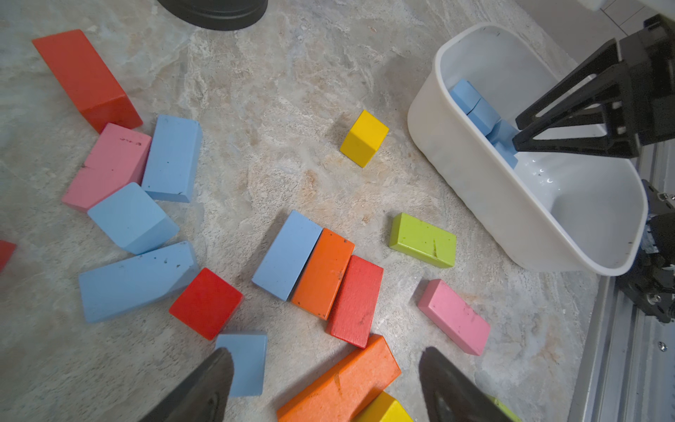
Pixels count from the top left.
In the camera picture, the jaws need to travel toward the orange block at 343,383 by going down.
Along the gripper's pointing direction, the orange block at 343,383 lies ahead of the fingertips by 32 mm.
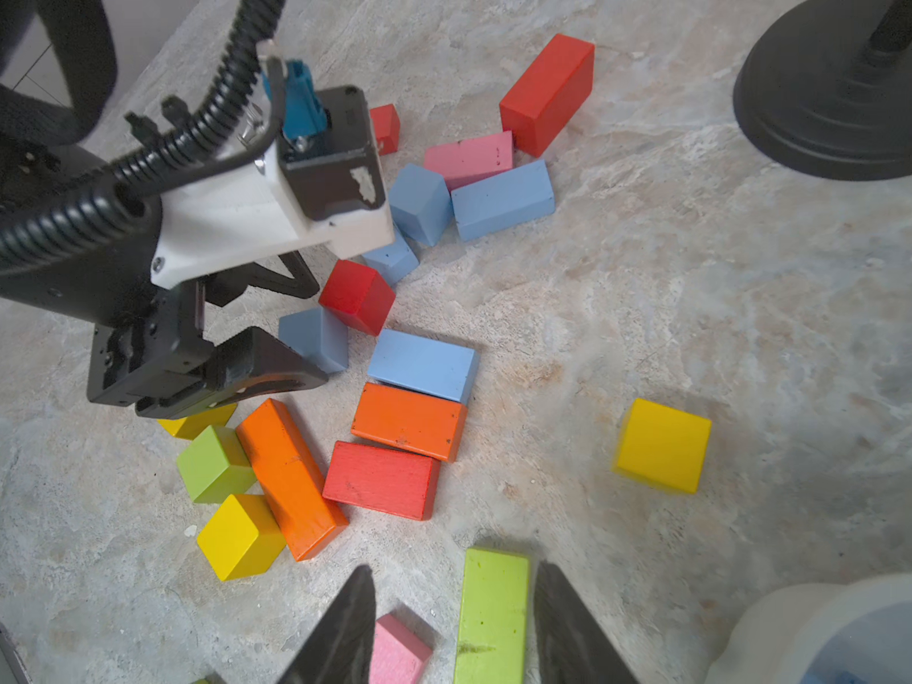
In the camera picture, the jaws need to travel toward the pink block at 397,648 by going down.
Along the gripper's pointing direction, the green brick at 492,616 lies ahead of the fingertips by 46 mm.
